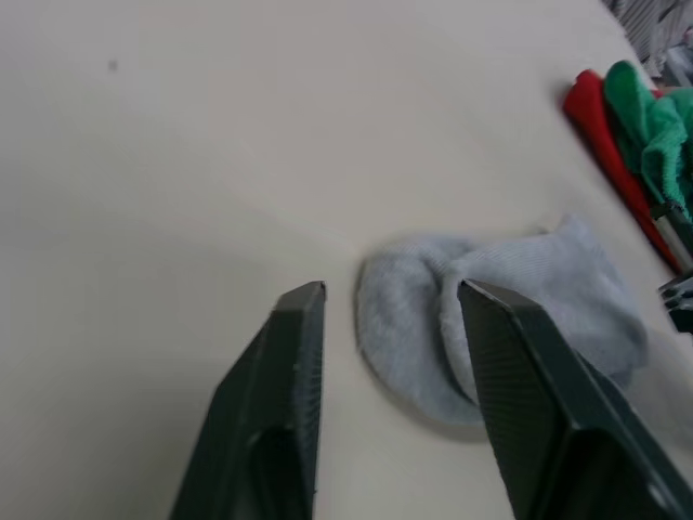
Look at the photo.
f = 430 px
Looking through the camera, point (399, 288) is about 14.6 centimetres away.
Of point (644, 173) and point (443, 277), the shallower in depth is point (443, 277).
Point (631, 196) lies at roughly 33.0 centimetres from the camera.
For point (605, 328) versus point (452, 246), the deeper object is point (605, 328).
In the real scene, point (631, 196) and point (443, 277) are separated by 26.3 centimetres, point to point.
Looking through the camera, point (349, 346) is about 13.3 centimetres away.
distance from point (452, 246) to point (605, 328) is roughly 10.3 centimetres
